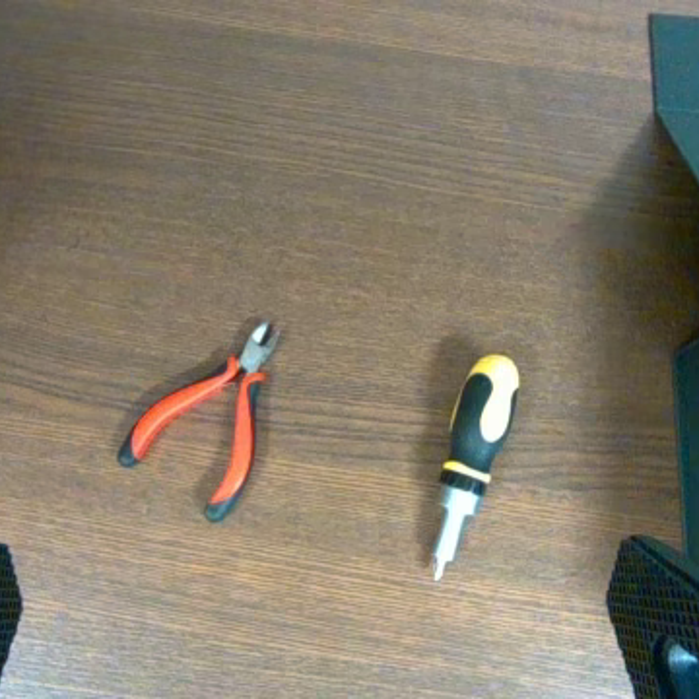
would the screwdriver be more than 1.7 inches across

No

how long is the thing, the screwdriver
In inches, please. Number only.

5

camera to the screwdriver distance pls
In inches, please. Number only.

13

